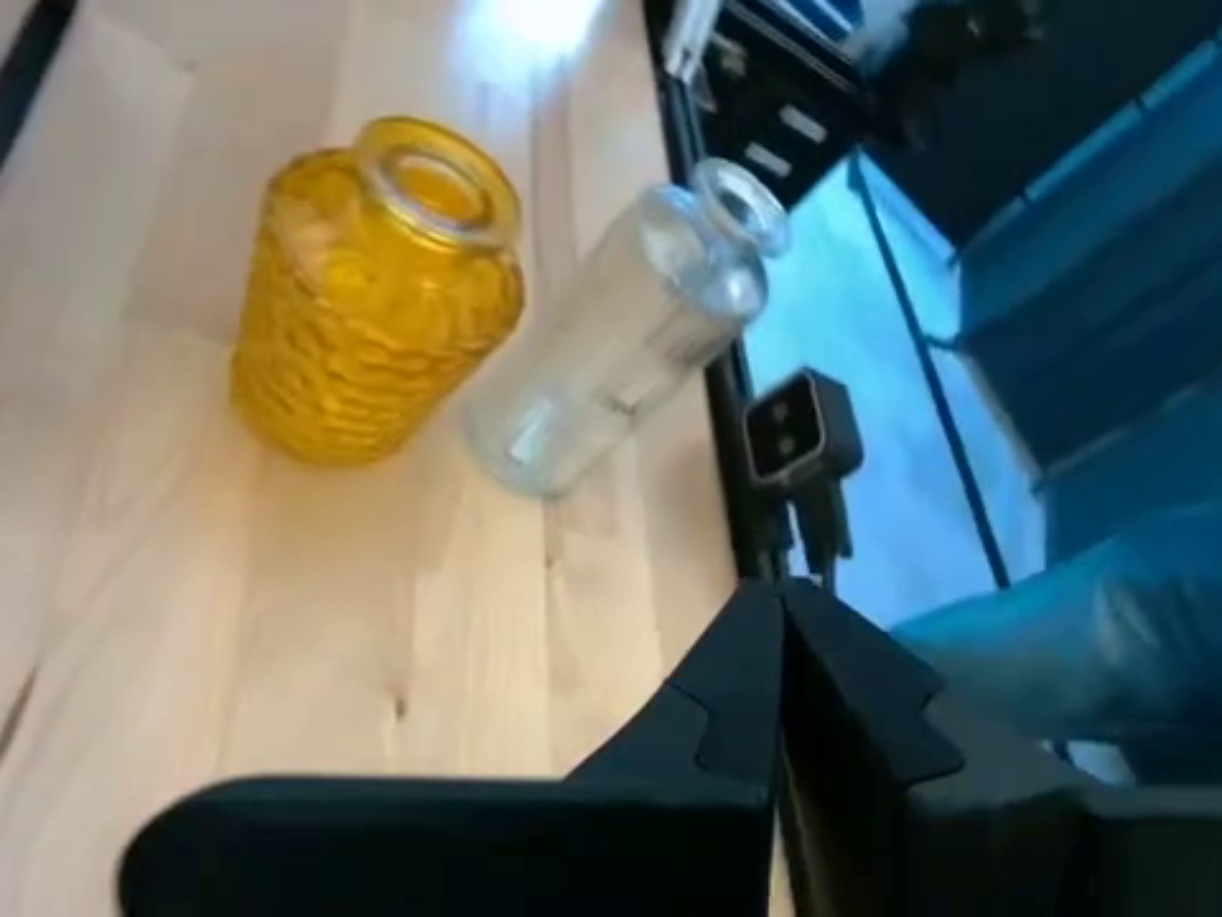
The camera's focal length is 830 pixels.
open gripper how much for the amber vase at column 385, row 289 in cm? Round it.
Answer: Roughly 7 cm.
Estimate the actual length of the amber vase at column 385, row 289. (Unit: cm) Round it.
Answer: My estimate is 11 cm.
